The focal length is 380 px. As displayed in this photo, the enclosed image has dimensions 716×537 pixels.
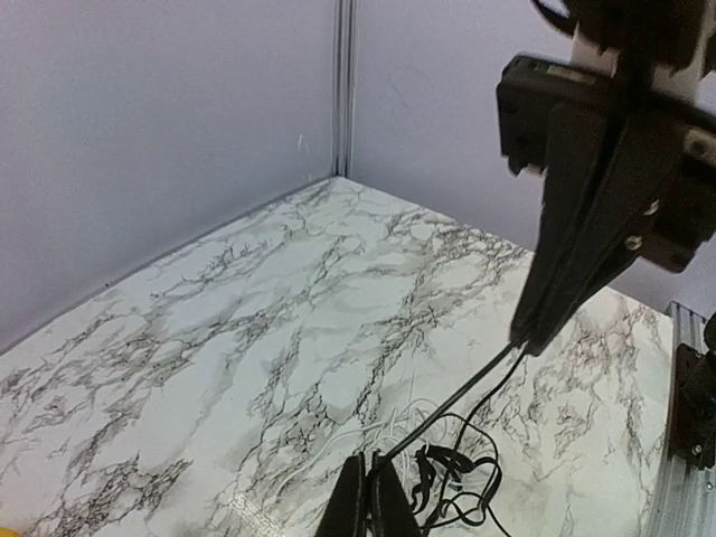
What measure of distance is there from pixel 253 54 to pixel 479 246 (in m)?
0.490

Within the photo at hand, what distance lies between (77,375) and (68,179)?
0.834 feet

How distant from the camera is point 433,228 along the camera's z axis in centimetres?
62.3

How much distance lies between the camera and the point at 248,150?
622 millimetres

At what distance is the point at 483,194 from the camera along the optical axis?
0.658 meters

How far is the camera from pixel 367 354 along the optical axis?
406mm

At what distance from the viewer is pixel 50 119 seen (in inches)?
13.03

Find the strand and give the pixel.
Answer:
[464, 388]

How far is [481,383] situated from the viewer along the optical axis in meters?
0.377

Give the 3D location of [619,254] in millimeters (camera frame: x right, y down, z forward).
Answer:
(80, -7, 101)

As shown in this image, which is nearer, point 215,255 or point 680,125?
point 680,125

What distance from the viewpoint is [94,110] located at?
1.230 feet

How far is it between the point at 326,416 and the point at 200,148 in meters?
0.452

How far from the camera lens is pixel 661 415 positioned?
0.326 metres

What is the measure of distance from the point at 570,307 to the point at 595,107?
0.066 metres

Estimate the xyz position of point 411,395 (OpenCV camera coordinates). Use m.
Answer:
(0.046, 0.119, 0.364)

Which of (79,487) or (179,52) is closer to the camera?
(79,487)

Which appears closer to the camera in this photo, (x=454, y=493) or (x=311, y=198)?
(x=454, y=493)
